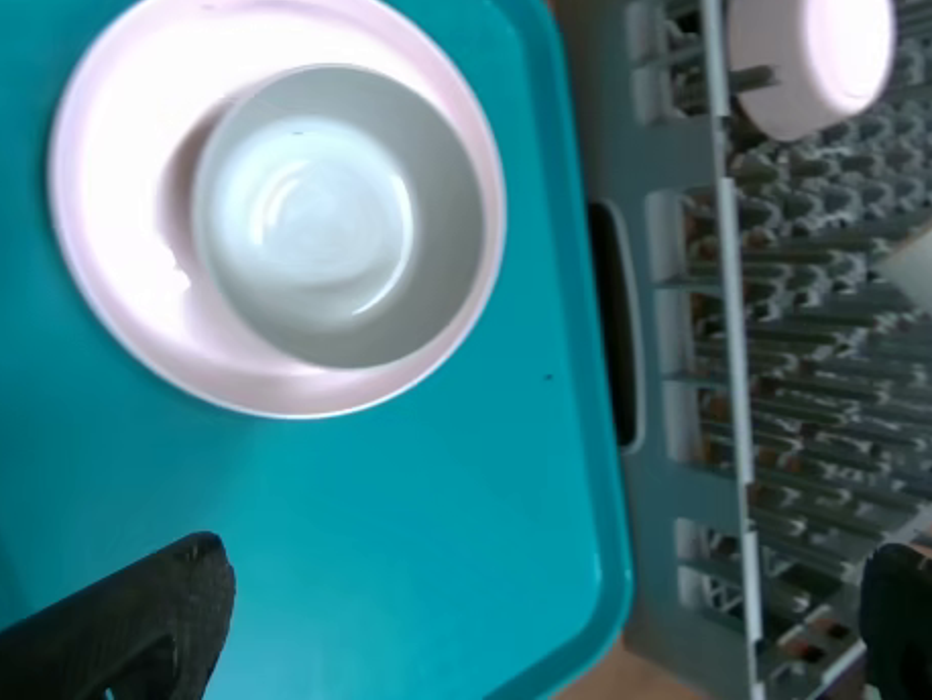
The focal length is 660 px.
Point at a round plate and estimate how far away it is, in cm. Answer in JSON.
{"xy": [233, 27], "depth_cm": 26.8}
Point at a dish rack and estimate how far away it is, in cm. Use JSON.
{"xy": [825, 438], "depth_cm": 50.4}
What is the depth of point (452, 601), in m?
0.365
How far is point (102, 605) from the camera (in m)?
0.070
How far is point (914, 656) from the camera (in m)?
0.083
